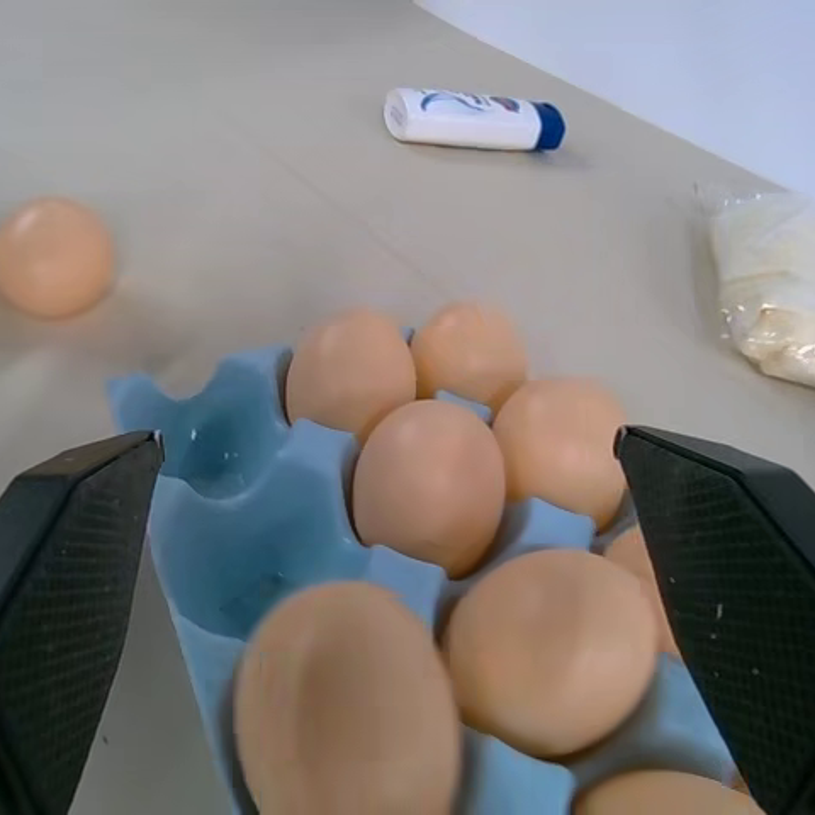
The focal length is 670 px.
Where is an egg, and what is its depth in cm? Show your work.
Location: (343, 703)
Edge pixels: (235, 698), (452, 698)
Span in pixels = 452 - 235 = 217 px
True span: about 3.9 cm
Depth = focal length * true span / span in pixels = 670 * 3.9 / 217 = 12.0 cm
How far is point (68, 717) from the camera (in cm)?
6.9
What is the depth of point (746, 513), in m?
0.072
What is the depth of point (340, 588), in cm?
12.7
